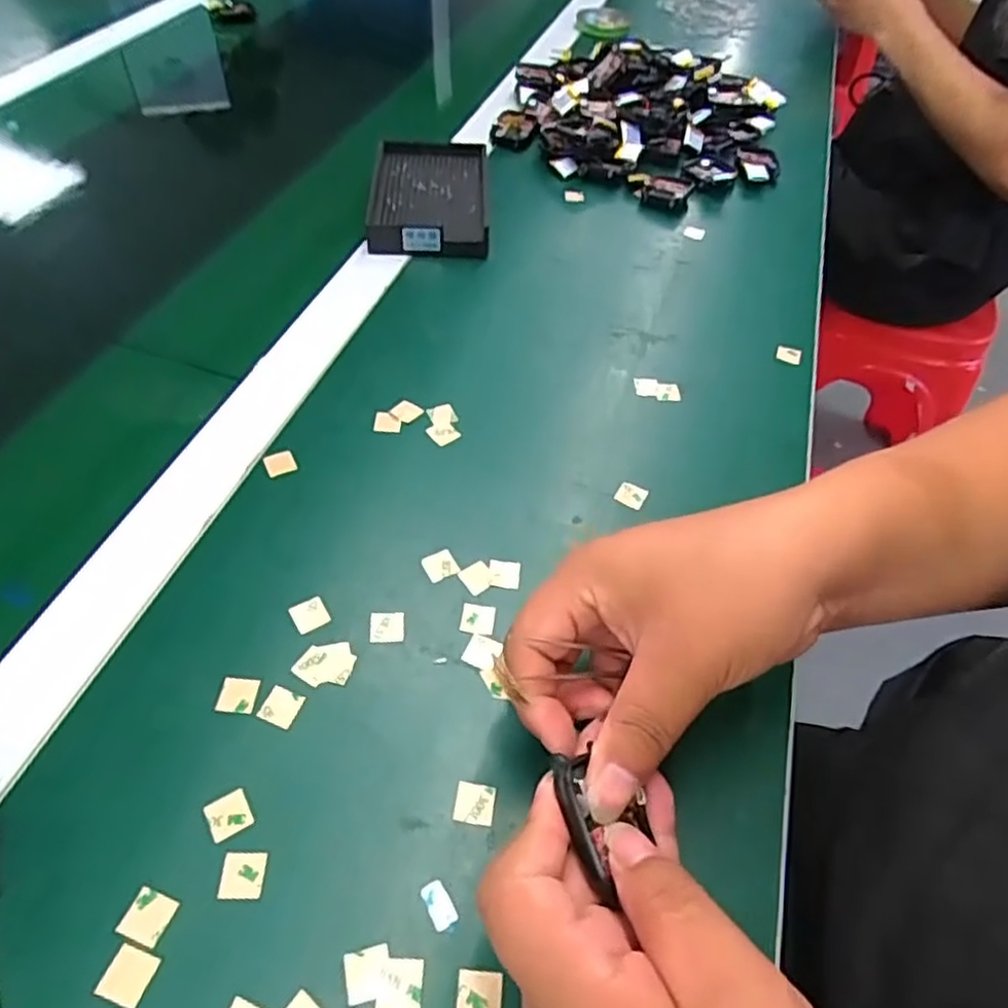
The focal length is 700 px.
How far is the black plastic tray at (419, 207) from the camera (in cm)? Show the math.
Endpoints: (368, 200), (487, 200)
Real size ≈ 9.4 cm
Size in pixels = 487 - 368 = 119 px
Distance = focal length × real size / size in pixels = 700 × 9.4 / 119 = 55.3 cm
